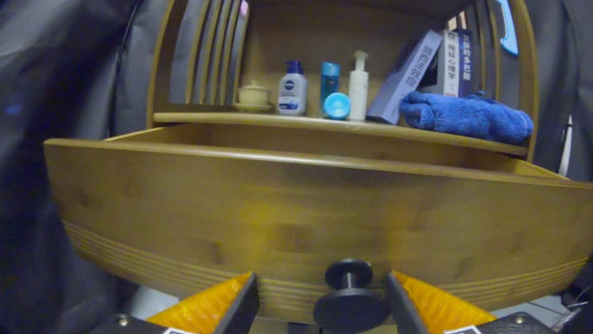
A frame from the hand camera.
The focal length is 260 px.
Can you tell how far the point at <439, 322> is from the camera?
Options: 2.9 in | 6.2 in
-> 2.9 in
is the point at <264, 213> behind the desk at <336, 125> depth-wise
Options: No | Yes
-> No
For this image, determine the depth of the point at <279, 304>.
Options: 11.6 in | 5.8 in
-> 5.8 in
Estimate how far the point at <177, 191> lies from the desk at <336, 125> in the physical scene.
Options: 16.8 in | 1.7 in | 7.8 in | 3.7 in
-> 7.8 in
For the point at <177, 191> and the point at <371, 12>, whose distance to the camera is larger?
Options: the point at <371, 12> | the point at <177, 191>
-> the point at <371, 12>
